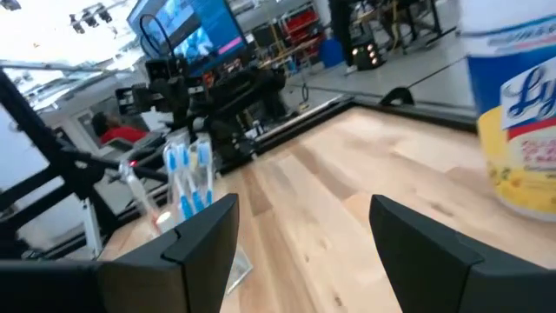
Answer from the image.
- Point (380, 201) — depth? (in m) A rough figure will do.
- 0.10 meters.
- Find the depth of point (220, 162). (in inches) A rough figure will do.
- 30 inches.
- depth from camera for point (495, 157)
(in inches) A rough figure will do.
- 10 inches.
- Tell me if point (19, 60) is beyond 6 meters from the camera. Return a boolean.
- False
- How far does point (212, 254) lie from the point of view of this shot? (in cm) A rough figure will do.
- 7 centimeters.
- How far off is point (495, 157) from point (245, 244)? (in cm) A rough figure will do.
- 33 centimeters.
